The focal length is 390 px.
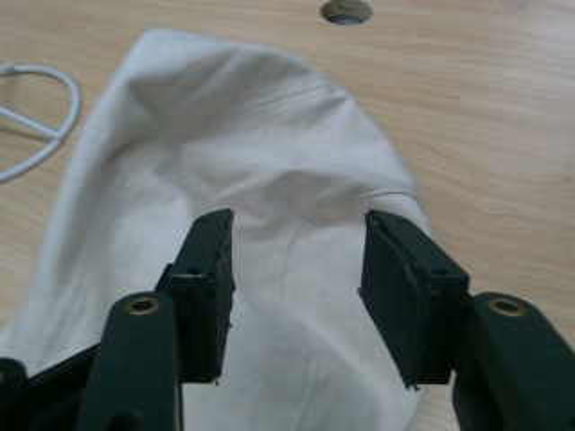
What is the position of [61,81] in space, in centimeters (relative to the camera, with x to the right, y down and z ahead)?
(-19.2, -11.4, 32.0)

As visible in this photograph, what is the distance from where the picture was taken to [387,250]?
8.9 centimetres

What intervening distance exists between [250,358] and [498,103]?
0.260 meters

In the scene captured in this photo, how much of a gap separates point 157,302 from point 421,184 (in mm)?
220

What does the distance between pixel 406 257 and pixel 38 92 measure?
1.137 ft

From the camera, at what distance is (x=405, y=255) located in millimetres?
83

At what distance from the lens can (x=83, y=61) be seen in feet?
1.102

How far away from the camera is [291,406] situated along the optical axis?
0.170m

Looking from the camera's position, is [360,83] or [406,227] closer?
[406,227]

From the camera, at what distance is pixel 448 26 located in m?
0.360

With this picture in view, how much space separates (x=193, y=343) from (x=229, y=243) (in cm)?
2.5

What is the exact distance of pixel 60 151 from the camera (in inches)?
10.78

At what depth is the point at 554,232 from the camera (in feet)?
0.771

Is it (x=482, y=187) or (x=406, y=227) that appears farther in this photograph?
(x=482, y=187)

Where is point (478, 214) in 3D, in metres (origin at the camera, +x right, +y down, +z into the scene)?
(0.115, -0.001, 0.242)

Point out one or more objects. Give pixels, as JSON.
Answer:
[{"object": "cloth", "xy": [245, 146]}]

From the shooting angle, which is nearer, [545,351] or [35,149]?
[545,351]

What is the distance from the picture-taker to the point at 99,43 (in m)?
0.351
